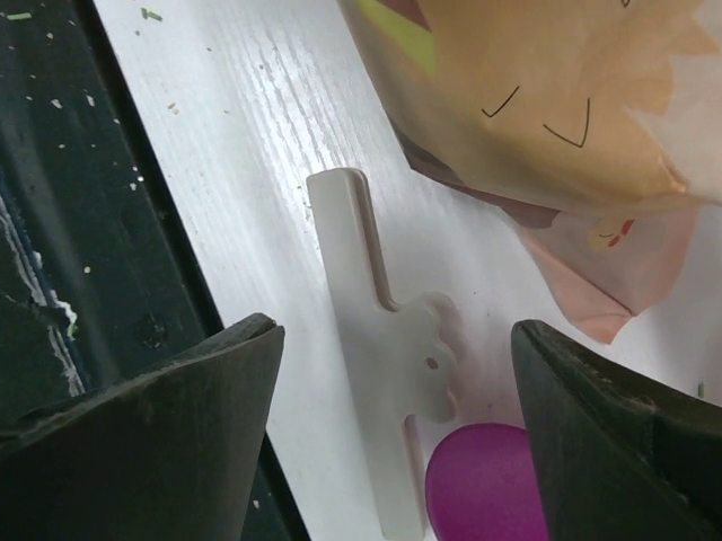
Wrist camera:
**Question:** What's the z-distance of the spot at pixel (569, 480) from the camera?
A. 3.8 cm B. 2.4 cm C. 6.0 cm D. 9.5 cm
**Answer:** D.

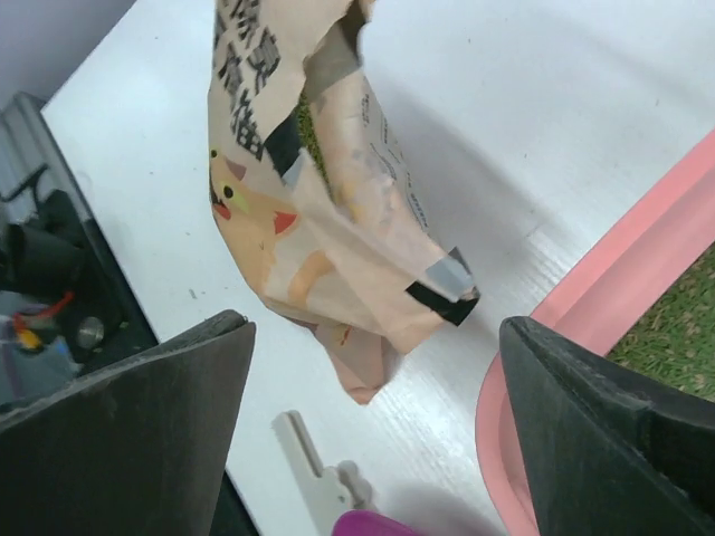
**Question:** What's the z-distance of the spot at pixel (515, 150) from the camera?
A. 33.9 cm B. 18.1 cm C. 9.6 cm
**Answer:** A.

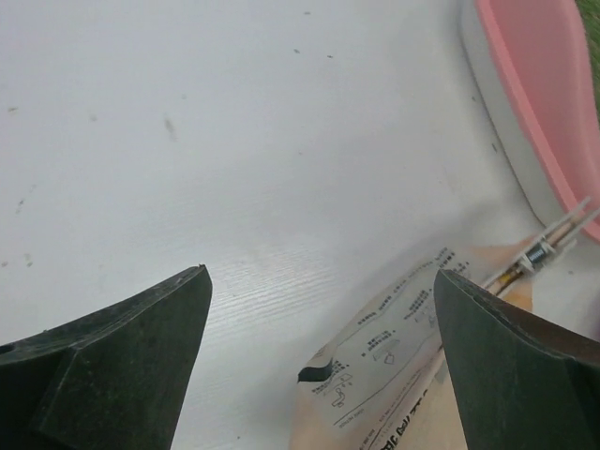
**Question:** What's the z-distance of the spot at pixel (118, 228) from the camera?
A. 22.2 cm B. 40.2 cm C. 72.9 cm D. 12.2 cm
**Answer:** B.

